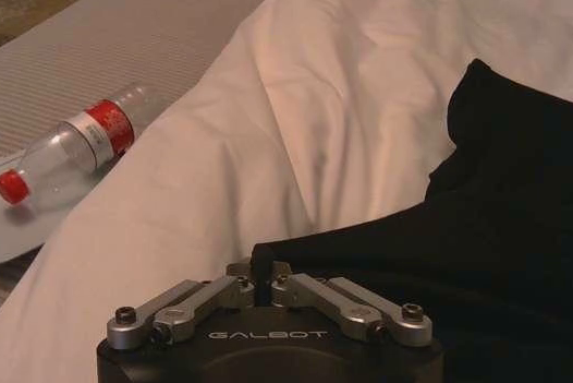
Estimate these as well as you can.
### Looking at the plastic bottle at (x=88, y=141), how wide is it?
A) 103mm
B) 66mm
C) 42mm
B)

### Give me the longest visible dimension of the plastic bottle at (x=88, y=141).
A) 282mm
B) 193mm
B)

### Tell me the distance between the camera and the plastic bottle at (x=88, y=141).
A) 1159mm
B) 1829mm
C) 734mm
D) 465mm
D)

